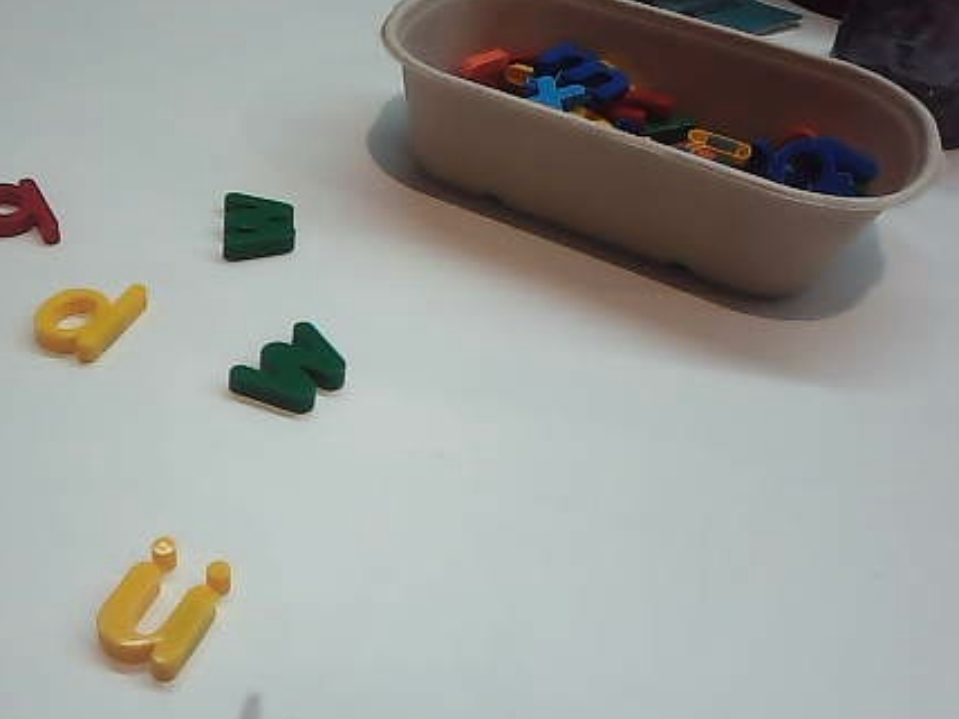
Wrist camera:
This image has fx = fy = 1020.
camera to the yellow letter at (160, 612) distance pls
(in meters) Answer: 0.223 m
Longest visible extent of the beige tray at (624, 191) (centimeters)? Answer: 15.5 cm
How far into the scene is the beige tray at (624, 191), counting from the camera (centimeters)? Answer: 32.7 cm
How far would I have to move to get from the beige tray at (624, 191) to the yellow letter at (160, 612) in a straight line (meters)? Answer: 0.198 m
